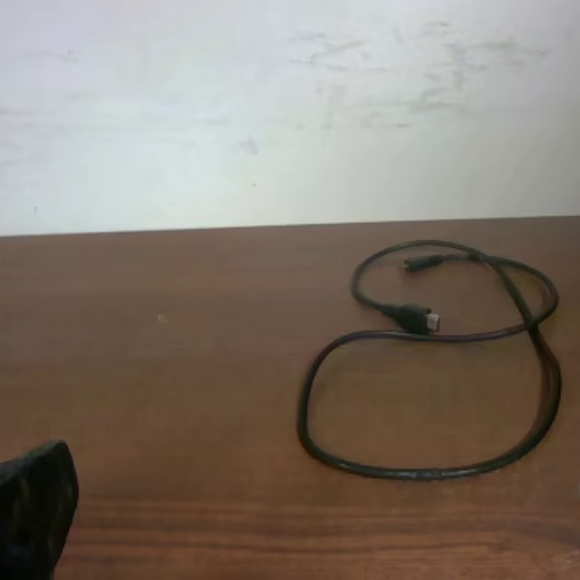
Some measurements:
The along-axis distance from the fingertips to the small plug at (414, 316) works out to 11.9 inches.
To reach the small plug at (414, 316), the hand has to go right.
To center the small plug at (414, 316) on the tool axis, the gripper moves 2.5 inches to the right and 4.9 inches down.
